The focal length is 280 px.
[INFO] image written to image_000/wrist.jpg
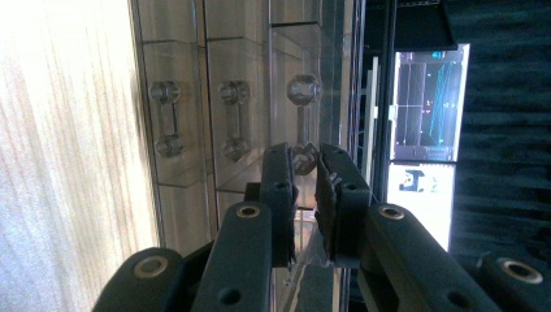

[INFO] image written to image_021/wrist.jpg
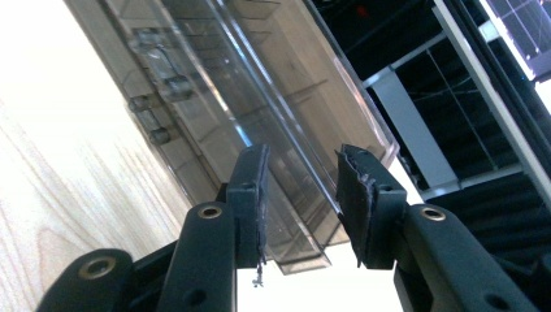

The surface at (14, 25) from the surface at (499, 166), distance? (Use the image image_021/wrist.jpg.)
6.4 ft

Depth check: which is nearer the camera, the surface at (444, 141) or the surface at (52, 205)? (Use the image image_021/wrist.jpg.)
the surface at (52, 205)

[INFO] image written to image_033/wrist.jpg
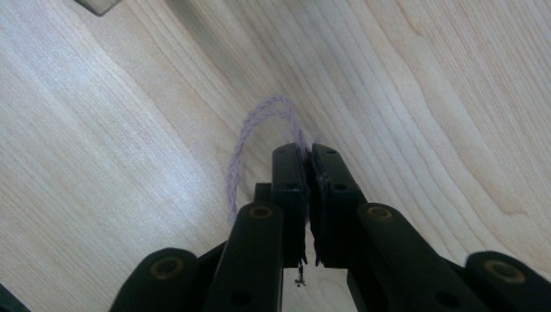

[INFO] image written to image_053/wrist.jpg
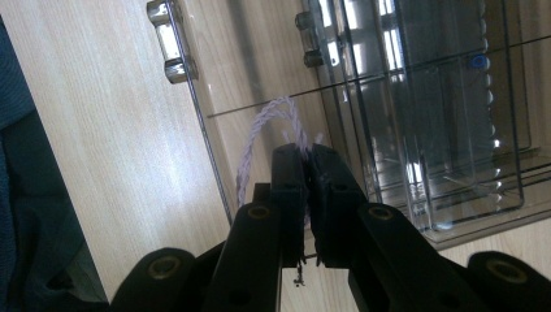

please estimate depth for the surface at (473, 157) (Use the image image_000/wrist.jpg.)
6.4 ft

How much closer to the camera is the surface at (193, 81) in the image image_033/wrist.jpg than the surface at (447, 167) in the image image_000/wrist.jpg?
5.1 ft

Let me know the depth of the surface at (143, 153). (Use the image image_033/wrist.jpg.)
0.5 ft

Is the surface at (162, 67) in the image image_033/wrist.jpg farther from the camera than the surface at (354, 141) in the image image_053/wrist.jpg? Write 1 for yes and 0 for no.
0

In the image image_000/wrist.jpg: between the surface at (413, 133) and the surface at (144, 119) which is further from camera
the surface at (413, 133)

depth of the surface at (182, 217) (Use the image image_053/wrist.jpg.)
0.7 ft

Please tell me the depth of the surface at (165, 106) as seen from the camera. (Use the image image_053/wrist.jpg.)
0.7 ft

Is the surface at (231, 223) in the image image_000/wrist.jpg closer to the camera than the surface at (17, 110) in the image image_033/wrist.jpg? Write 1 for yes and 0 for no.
1

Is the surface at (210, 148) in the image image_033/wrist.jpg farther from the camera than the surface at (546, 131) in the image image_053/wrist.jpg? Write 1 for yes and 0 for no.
0

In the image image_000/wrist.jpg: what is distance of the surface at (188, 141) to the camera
0.5 ft

